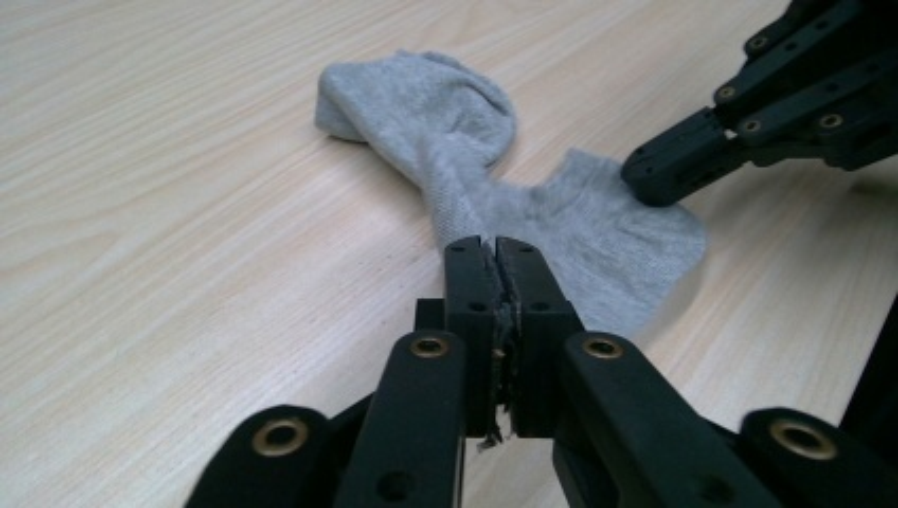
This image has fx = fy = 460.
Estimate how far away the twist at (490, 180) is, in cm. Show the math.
Real size ≈ 16.9 cm
Edge pixels: (322, 73), (668, 294)
Size in the image = sqrt((668 - 322)^2 + (294 - 73)^2) = 411 px
Distance from the camera = focal length * real size / size in the image = 460 * 16.9 / 411 = 18.9 cm
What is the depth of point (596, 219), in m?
0.194
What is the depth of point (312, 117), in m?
0.230
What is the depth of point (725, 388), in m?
0.157
